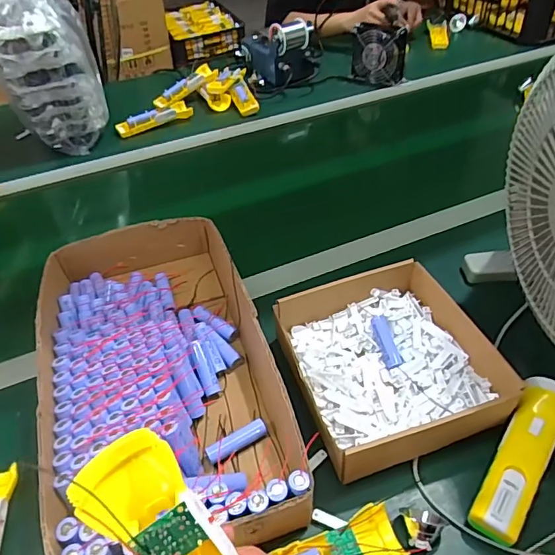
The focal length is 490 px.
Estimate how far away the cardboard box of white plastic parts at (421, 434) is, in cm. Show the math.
Endpoints: (329, 457), (521, 378)
Real size: about 23.8 cm
Apparent size = sqrt((521 - 329)^2 + (457 - 378)^2) = 208 px
Distance from the camera = focal length * real size / apparent size = 490 * 23.8 / 208 = 56.1 cm
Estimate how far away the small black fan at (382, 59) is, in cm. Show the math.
Endpoints: (378, 26), (378, 87)
Real size: about 14.2 cm
Apparent size = 87 - 26 = 61 px
Distance from the camera = focal length * real size / apparent size = 490 * 14.2 / 61 = 114.1 cm
